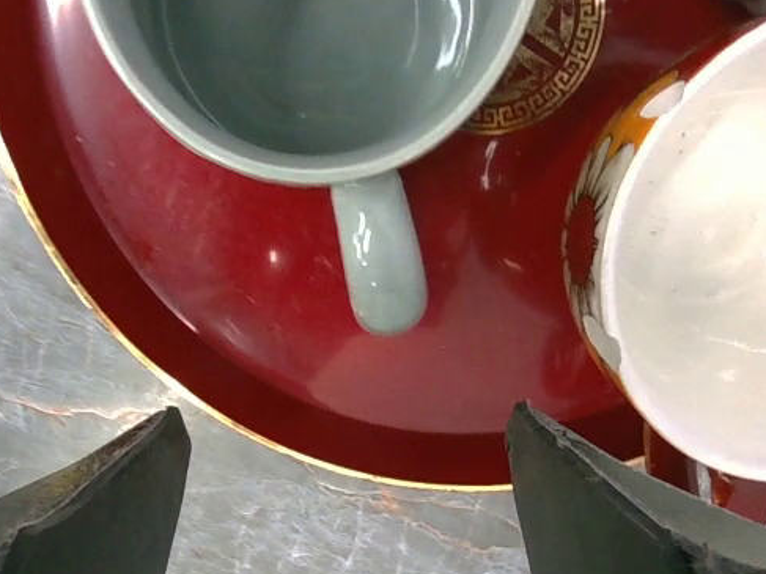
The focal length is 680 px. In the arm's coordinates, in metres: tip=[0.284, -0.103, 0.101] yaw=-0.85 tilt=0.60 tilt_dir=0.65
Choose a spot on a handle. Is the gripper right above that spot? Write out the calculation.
Handle: pixel (373, 217)
Spot straight below the gripper: (336, 320)
Gap right in the image ≈ 0.006 m
Gap up in the image ≈ 0.044 m
Image right, in the arm's axes = (cos(yaw), sin(yaw)) = (cos(-0.85), sin(-0.85)) = (0.660, -0.751)
Image up, in the arm's axes = (-sin(yaw), cos(yaw)) = (0.751, 0.660)
Move = gap right * image right + gap up * image up = 0.006 * (0.660, -0.751) + 0.044 * (0.751, 0.660) = (0.037, 0.025) m
Target = tip + move = (0.284, -0.103) + (0.037, 0.025) = (0.321, -0.078) m
Distance to move = sqrt(0.037^2 + 0.025^2) = 0.045 m
Lined up (within 0.02 m)? 0.045 >= 0.02, so no
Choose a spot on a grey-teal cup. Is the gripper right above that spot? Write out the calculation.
Grey-teal cup: pixel (309, 69)
Spot straight below the gripper: (336, 320)
Gap right in the image ≈ -0.008 m
Gap up in the image ≈ 0.082 m
Image right, in the arm's axes = (cos(yaw), sin(yaw)) = (cos(-0.85), sin(-0.85)) = (0.660, -0.751)
Image up, in the arm's axes = (-sin(yaw), cos(yaw)) = (0.751, 0.660)
Move = gap right * image right + gap up * image up = -0.008 * (0.660, -0.751) + 0.082 * (0.751, 0.660) = (0.056, 0.060) m
Target = tip + move = (0.284, -0.103) + (0.056, 0.060) = (0.340, -0.043) m
Distance to move = sqrt(0.056^2 + 0.060^2) = 0.082 m
Lined up (within 0.02 m)? 0.082 >= 0.02, so no
